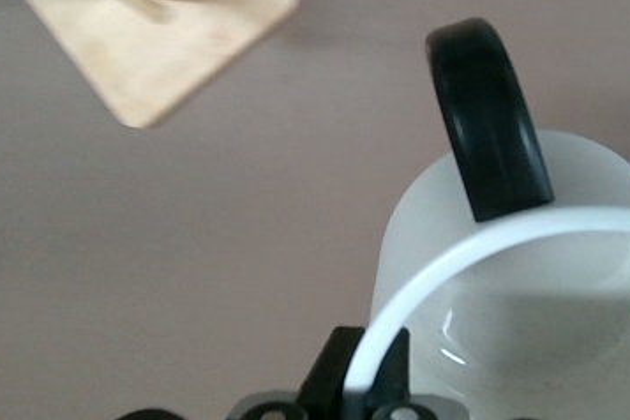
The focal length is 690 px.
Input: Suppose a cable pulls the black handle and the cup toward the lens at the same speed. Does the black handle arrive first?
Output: yes
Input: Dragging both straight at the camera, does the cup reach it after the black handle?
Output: yes
